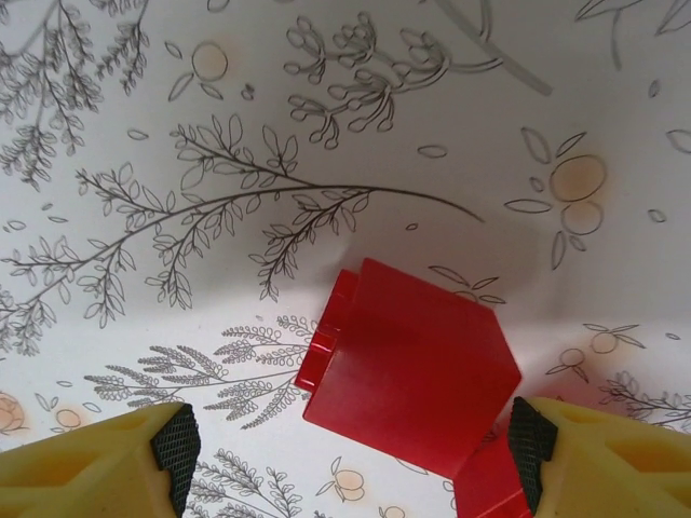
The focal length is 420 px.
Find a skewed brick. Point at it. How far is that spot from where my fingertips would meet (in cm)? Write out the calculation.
Where the fingertips would meet: at (354, 419), depth ≈ 9.3 cm
Skewed brick: at (416, 378), depth ≈ 9.0 cm
Ahead = object depth − fingertip depth = 9.0 − 9.3 = -0.3 cm
Right of the fingertips ≈ 1.3 cm
Down from the fingertips ≈ -1.0 cm
Straight-line distance = √(ahead² + right² + down²) = √((-0.3)² + 1.3² + (-1.0)²) = 1.7 cm
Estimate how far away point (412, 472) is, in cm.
13.6
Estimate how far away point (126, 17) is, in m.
0.102
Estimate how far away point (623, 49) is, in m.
0.091
